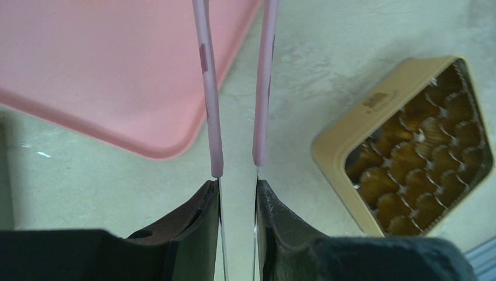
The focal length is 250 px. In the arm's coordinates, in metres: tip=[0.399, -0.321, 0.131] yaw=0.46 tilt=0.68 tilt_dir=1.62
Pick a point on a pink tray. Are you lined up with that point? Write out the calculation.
Pink tray: at (100, 70)
Going straight down, the gripper lands at: (208, 144)
Error right in the picture ≈ -0.089 m
Error up in the picture ≈ 0.070 m
Picture right, in the arm's axes = (cos(yaw), sin(yaw)) = (cos(0.46), sin(0.46)) = (0.896, 0.444)
Picture up, in the arm's axes = (-sin(yaw), cos(yaw)) = (-0.444, 0.896)
Move = error right × picture right + error up × picture up = -0.089 × (0.896, 0.444) + 0.070 × (-0.444, 0.896) = (-0.111, 0.023) m
Target = tip + move = (0.399, -0.321) + (-0.111, 0.023) = (0.288, -0.298) m
Distance to move = √((-0.111)² + 0.023²) = 0.113 m
Lined up (within 0.02 m)? 0.113 ≥ 0.02, so no
